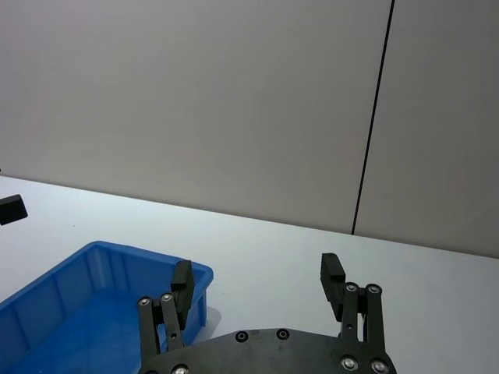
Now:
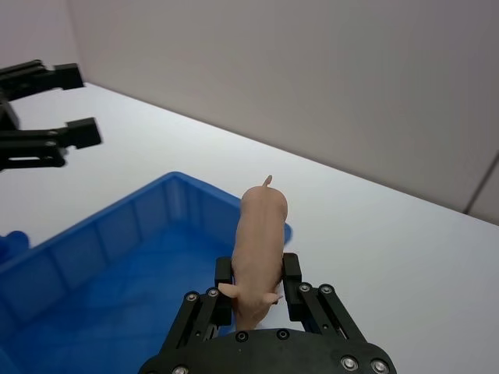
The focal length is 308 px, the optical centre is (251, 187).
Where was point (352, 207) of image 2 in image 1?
[265, 247]
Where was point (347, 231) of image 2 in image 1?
[263, 268]
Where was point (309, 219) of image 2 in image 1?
[229, 264]
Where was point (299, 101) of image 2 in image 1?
[205, 164]
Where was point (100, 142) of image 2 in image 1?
[26, 215]
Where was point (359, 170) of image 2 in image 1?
[267, 215]
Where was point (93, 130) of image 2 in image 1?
[19, 205]
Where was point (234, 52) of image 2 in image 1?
[141, 129]
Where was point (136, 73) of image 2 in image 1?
[42, 157]
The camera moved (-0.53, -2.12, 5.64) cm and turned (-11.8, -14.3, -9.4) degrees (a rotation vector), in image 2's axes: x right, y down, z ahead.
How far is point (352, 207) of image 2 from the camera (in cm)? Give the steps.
In image 1: (265, 247)
Lens distortion: small
Corrected for the turn = (265, 247) rotated by (11.8, 14.3, 9.4) degrees = (338, 192)
Parallax in y = 192 − 207 = -15 px
Pixels from centre = 192 − 187 = 5 px
Depth = (focal length × move down − pixels from centre × move ahead) / parallax = (308 × (-2.12) − 5 × 5.64) / (-15) = (-652.96 − 28.2) / (-15) = -681.16 / (-15) = 45.4 cm
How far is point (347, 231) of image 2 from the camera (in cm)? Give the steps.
In image 1: (263, 268)
Lens distortion: small
Corrected for the turn = (263, 268) rotated by (11.8, 14.3, 9.4) degrees = (332, 212)
Parallax in y = 212 − 231 = -19 px
Pixels from centre = 212 − 187 = 25 px
Depth = (focal length × move down − pixels from centre × move ahead) / parallax = (308 × (-2.12) − 25 × 5.64) / (-19) = (-652.96 − 141) / (-19) = -793.96 / (-19) = 41.8 cm
